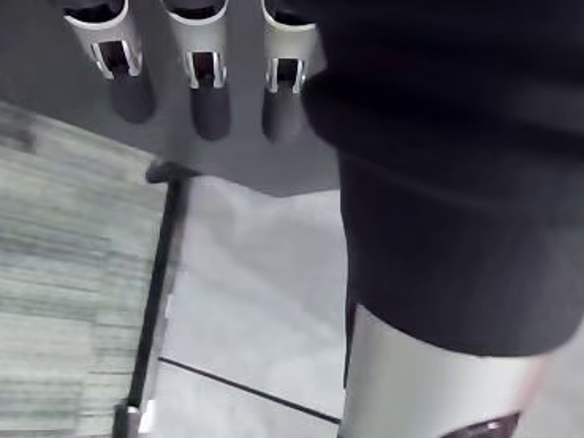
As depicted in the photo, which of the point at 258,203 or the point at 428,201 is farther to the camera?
the point at 258,203

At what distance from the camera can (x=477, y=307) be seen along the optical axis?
0.060 metres

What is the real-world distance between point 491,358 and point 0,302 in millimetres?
683

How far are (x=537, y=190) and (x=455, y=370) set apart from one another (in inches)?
1.12

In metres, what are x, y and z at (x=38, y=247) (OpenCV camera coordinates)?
(-0.337, 0.037, 0.646)

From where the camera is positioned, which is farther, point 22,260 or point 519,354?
point 22,260

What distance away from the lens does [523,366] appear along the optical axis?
68 millimetres

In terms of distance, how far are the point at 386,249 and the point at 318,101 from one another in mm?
22

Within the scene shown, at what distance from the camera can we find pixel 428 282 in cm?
6.1

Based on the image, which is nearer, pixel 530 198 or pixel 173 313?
pixel 530 198

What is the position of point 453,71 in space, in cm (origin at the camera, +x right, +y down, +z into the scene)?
(1.8, -1.6, 5.2)

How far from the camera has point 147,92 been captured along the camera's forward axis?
0.162 meters

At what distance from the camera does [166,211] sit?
2.495 ft

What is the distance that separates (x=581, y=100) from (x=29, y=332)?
717 mm

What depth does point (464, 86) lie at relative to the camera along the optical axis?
52 mm

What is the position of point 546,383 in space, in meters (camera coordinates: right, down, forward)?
(0.164, 0.106, 0.309)

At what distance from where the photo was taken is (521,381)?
7.1 cm

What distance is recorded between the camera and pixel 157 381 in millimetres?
672

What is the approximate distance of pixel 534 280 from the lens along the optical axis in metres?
0.058

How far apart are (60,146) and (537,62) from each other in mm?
714
